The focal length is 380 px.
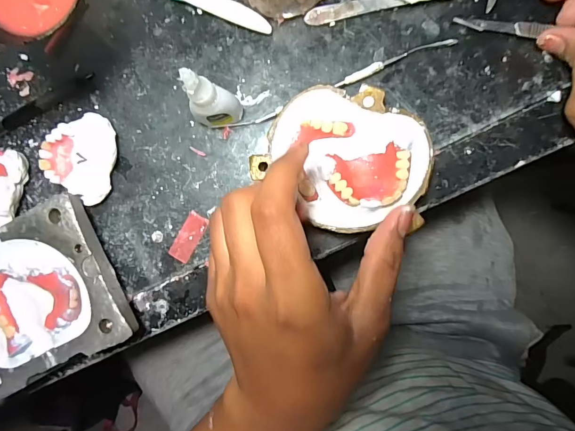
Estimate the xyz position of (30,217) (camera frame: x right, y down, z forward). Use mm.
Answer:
(-188, 1, 261)

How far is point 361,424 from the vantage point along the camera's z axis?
0.309 m

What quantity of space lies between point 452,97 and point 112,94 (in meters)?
0.262

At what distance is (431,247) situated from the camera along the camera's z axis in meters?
0.459

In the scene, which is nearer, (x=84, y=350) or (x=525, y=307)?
(x=84, y=350)

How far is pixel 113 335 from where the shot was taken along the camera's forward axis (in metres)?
0.259

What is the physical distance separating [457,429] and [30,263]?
0.345m

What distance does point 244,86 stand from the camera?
0.289 metres

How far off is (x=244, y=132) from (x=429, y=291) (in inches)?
11.34

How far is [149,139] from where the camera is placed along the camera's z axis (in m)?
0.296

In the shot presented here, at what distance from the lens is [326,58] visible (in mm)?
287

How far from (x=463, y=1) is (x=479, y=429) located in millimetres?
324

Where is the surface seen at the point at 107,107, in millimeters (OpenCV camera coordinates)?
(-148, -89, 298)

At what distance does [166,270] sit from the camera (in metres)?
0.298

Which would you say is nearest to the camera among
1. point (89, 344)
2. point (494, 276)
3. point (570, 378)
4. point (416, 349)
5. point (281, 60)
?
point (89, 344)

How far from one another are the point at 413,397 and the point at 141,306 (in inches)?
9.47

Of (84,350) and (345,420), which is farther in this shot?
(345,420)

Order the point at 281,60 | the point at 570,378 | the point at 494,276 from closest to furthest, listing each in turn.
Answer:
1. the point at 281,60
2. the point at 494,276
3. the point at 570,378

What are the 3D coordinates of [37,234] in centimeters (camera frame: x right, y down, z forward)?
(-18.3, 1.4, 26.1)

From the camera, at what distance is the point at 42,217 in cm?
26.1

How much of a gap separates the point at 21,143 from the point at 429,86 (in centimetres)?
32.9

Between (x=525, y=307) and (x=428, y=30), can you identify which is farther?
(x=525, y=307)

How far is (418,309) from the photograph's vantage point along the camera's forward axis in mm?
431
